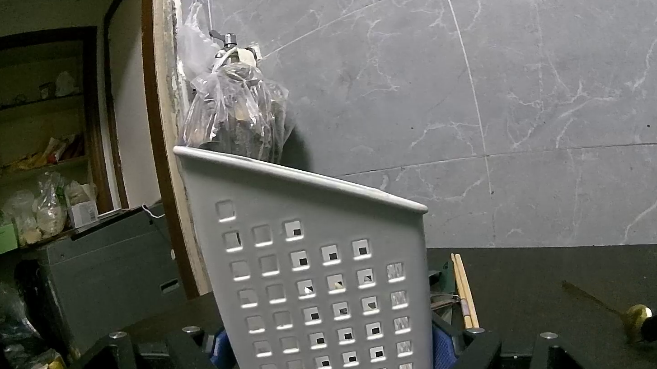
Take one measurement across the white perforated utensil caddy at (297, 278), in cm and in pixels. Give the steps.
Actual size ≈ 7.0 cm
Opposite edges: (211, 281), (427, 274)
Size in pixels = √((427 − 211)² + (281 − 274)²) = 216 px
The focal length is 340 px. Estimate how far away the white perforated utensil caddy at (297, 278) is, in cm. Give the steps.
Distance = focal length × actual size / size in pixels = 340 × 7.0 / 216 = 11.0 cm
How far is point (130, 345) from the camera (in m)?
0.084
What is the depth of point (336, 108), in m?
0.596
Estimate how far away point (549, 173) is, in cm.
40.8
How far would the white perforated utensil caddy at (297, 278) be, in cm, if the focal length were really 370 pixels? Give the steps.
Distance = focal length × actual size / size in pixels = 370 × 7.0 / 216 = 12.0 cm
